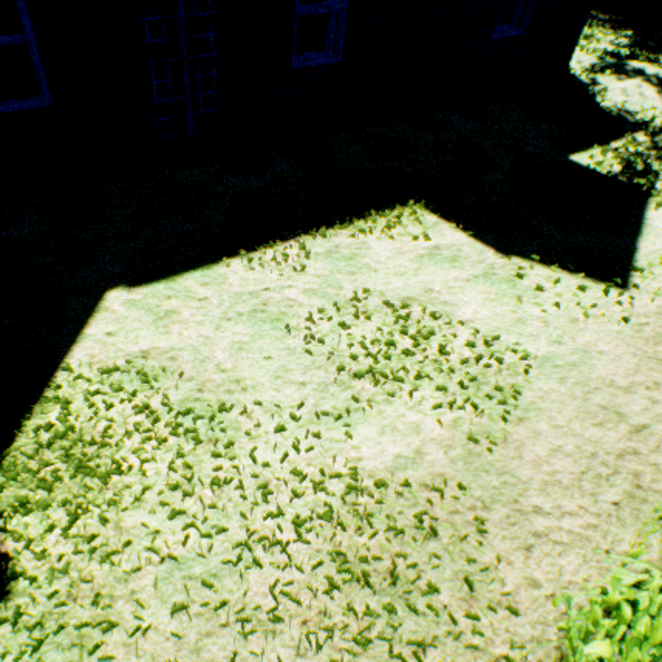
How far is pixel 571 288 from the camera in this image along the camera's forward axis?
6.34 meters

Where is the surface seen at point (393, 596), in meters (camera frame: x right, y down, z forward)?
(0.40, 1.77, 3.30)

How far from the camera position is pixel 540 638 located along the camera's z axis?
3275 millimetres

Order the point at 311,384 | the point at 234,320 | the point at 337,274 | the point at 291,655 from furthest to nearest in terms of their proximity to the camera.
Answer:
the point at 337,274
the point at 234,320
the point at 311,384
the point at 291,655

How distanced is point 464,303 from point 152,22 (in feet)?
18.7

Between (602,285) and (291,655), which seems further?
(602,285)

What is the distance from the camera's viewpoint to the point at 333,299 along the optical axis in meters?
5.68

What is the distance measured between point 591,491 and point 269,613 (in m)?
2.73

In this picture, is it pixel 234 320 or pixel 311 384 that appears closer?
pixel 311 384

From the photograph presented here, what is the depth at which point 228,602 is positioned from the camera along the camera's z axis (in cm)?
312

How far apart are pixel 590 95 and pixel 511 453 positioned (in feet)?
33.5

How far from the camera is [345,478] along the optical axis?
3.84 m

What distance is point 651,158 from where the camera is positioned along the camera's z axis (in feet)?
31.8

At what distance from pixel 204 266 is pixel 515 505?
407 centimetres

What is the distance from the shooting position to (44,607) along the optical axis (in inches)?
116

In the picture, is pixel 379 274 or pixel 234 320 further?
pixel 379 274

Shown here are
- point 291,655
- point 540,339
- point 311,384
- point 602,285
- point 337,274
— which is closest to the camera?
point 291,655

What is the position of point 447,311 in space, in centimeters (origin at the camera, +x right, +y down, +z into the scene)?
(126, -20, 575)

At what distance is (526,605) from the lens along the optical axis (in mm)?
3417

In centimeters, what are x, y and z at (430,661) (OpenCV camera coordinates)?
(60, 204, 307)

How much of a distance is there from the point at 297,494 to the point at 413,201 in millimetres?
5253

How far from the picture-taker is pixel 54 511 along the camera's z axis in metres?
3.41

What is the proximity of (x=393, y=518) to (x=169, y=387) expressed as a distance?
2230mm
